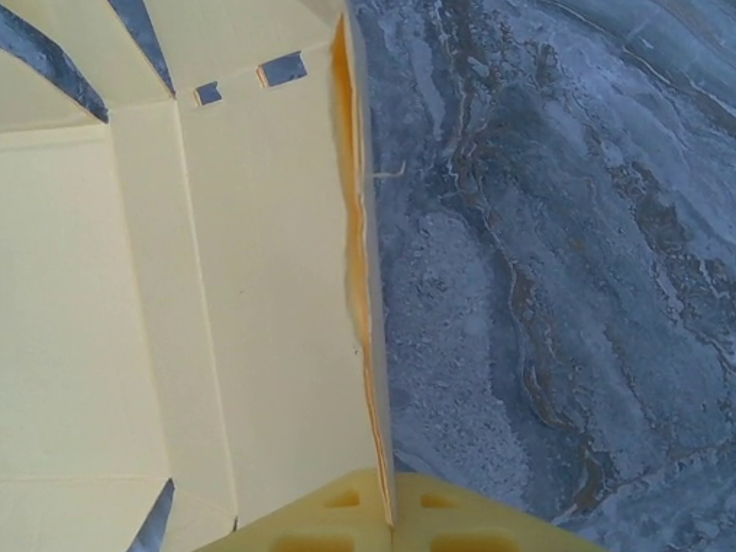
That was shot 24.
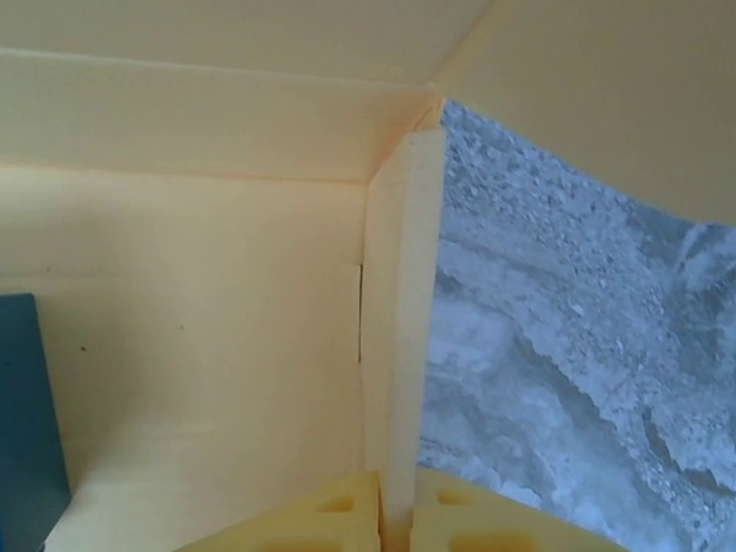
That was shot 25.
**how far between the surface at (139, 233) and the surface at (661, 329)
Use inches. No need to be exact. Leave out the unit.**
5

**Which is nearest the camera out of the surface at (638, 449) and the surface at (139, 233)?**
surface at (139, 233)

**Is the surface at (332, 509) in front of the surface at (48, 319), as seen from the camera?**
yes

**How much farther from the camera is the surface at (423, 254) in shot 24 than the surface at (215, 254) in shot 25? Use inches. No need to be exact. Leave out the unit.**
7

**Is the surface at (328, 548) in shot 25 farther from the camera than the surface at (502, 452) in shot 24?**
no

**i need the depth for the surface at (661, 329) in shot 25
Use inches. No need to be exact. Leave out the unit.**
5

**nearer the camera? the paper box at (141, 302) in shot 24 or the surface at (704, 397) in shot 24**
paper box at (141, 302) in shot 24

